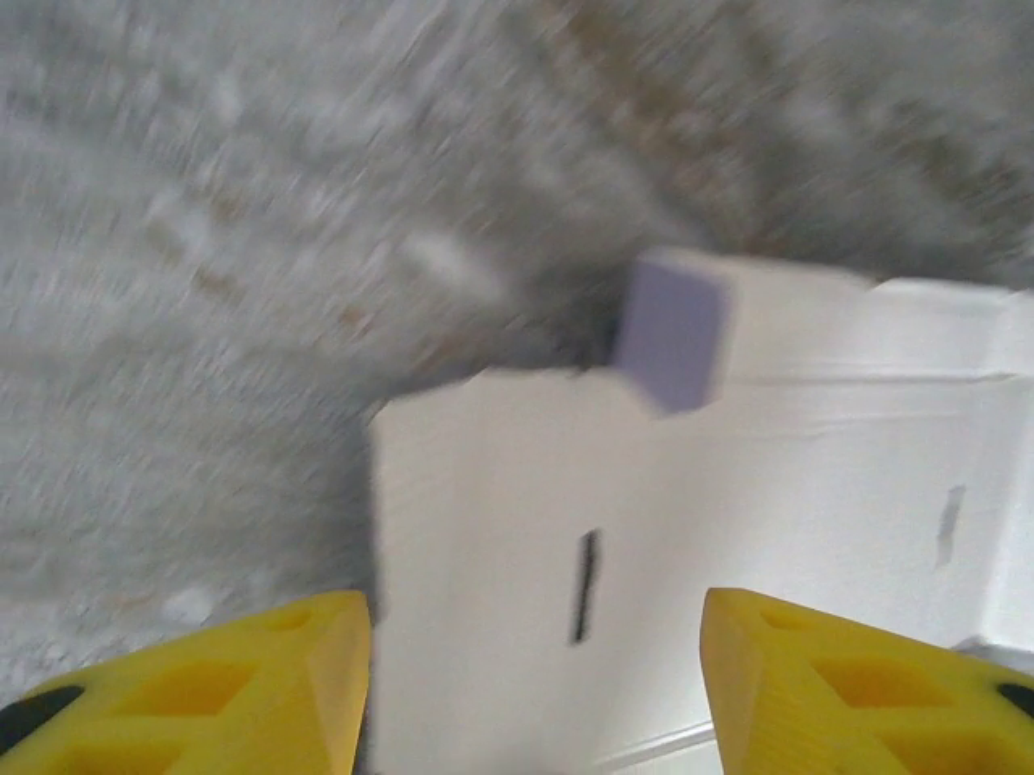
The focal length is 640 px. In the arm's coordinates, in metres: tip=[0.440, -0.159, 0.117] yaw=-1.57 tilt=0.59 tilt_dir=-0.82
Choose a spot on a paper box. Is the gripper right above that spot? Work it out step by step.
Paper box: pixel (561, 517)
Going straight down, the gripper lands at: (384, 495)
Error right in the image ≈ 0.058 m
Error up in the image ≈ -0.013 m
Image right, in the arm's axes = (cos(yaw), sin(yaw)) = (cos(-1.57), sin(-1.57)) = (0.001, -1.000)
Image up, in the arm's axes = (-sin(yaw), cos(yaw)) = (1.000, 0.001)
Move = error right × image right + error up × image up = 0.058 × (0.001, -1.000) + (-0.013) × (1.000, 0.001) = (-0.013, -0.058) m
New position = tip + move = (0.440, -0.159) + (-0.013, -0.058) = (0.427, -0.217) m
Distance to move = √((-0.013)² + (-0.058)²) = 0.059 m
Lined up (within 0.02 m)? 0.059 ≥ 0.02, so no
